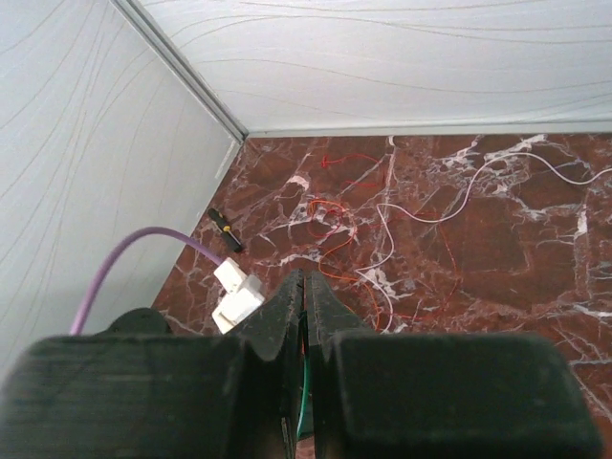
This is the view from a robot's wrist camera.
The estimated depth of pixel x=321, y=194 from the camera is 29.1in.
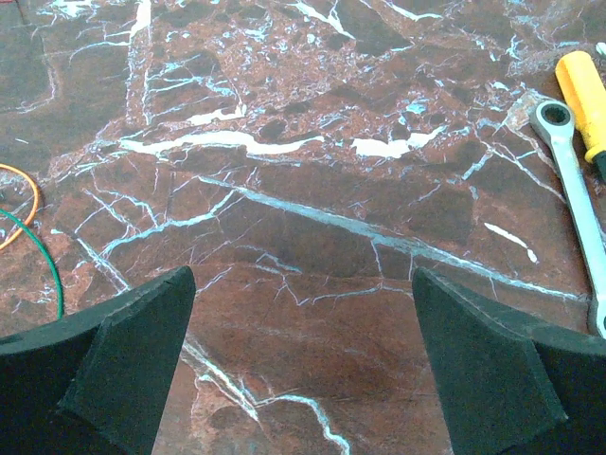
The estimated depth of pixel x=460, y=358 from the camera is 4.2in.
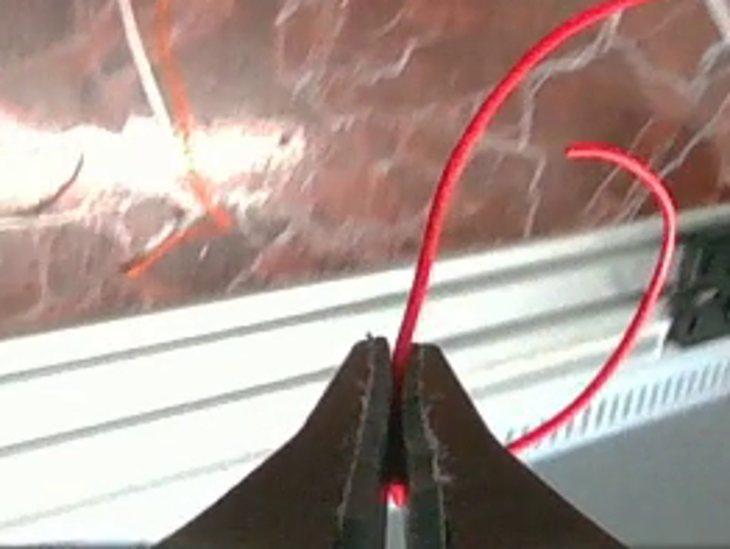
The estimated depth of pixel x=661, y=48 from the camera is 20.1in.
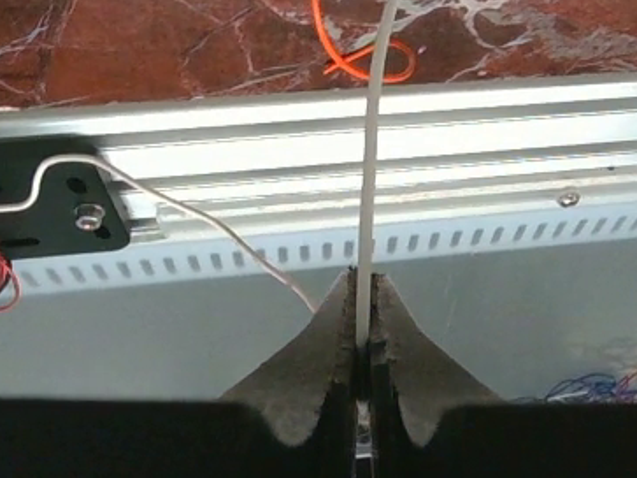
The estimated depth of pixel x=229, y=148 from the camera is 10.8in.
